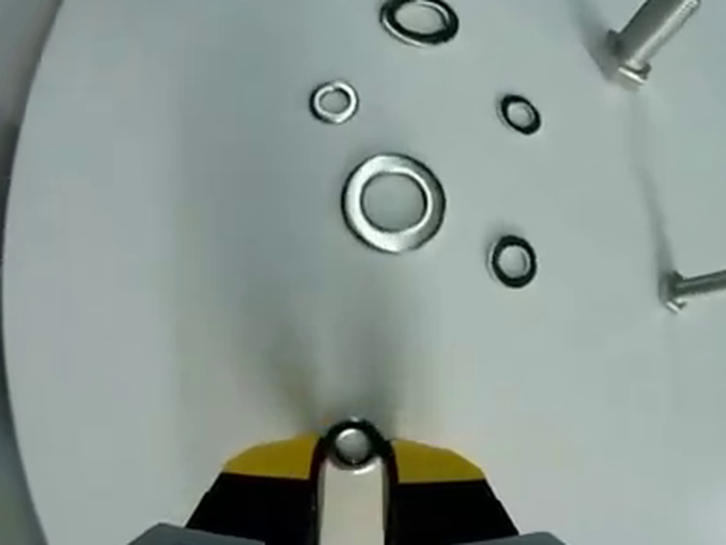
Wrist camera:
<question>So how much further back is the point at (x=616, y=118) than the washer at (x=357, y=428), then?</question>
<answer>Roughly 0.9 inches.</answer>
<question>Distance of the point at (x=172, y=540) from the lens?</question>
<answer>Roughly 2.1 inches.</answer>
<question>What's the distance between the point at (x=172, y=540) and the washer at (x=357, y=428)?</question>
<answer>Roughly 2.8 inches.</answer>
